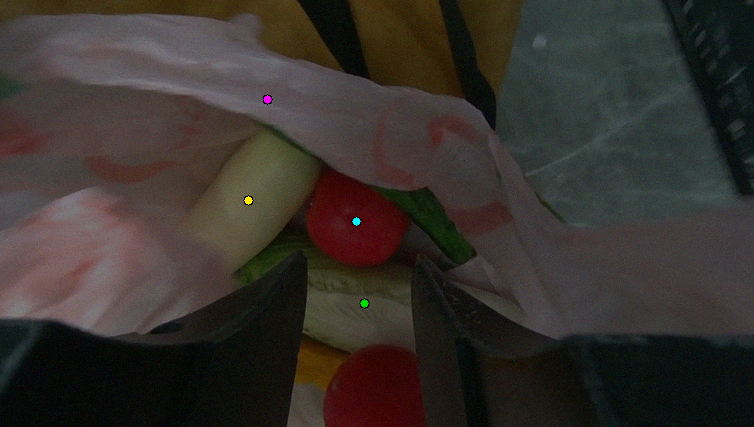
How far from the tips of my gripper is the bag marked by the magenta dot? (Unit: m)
0.068
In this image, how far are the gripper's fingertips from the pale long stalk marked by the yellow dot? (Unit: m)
0.153
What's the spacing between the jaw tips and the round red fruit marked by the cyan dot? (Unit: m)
0.122
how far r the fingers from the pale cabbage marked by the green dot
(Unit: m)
0.140
